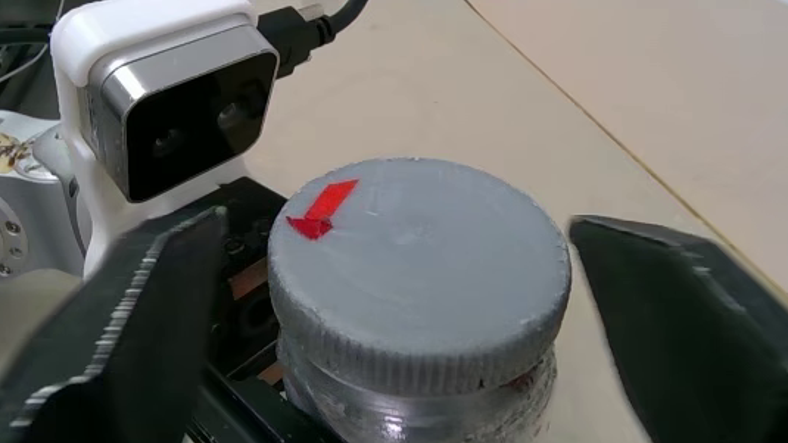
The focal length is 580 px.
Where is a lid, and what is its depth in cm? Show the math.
Position in the image: (419, 264)
Endpoints: (270, 277), (569, 277)
Size in pixels = 569 - 270 = 299 px
Actual size ≈ 4.6 cm
Depth = focal length × actual size / size in pixels = 580 × 4.6 / 299 = 8.9 cm
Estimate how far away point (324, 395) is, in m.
0.091
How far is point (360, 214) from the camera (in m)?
0.098
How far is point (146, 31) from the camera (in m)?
0.124
